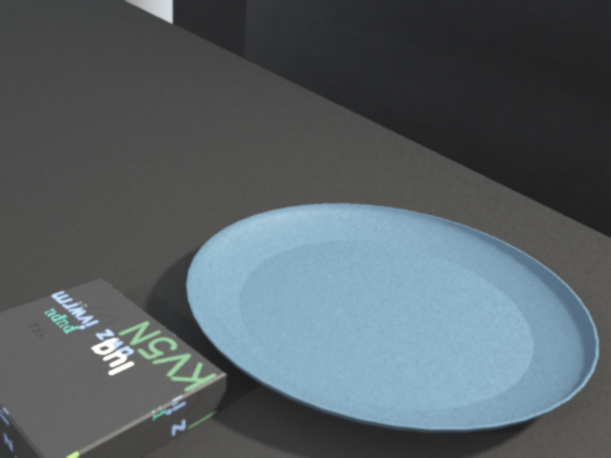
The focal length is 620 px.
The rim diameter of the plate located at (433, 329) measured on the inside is 17.6 cm.
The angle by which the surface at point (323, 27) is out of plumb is 0 deg.
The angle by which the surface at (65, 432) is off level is 0 deg.
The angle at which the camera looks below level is 26 deg.
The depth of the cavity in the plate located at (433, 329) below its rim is 1.2 cm.
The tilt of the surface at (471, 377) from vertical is 90 deg.
